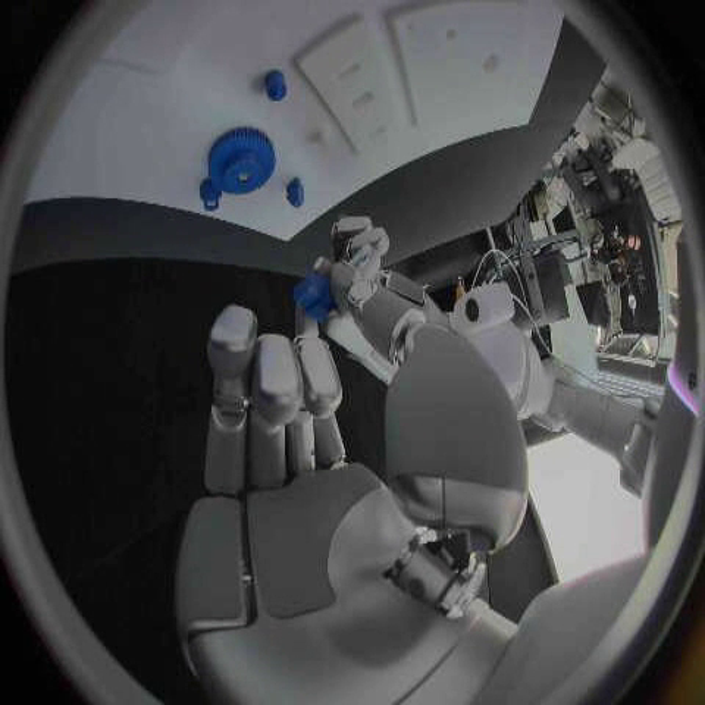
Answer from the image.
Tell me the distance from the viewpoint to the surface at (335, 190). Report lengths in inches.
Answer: ~9 in
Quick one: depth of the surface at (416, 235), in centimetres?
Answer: ~47 cm
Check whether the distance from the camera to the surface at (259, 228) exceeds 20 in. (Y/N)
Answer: N
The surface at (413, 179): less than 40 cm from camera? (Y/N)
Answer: Y
